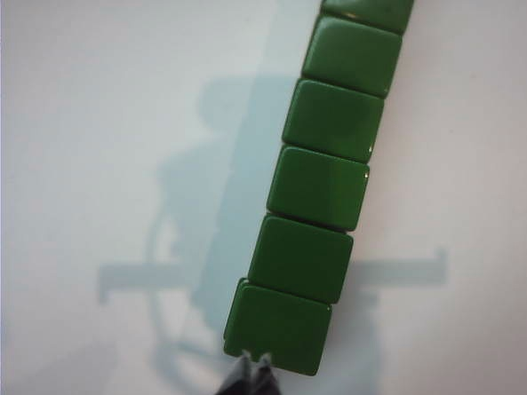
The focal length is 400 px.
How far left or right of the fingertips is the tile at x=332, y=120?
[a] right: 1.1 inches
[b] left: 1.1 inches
[a]
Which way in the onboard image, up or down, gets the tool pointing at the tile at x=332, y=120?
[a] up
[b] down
[a]
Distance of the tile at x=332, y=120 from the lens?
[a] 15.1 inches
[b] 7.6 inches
[b]
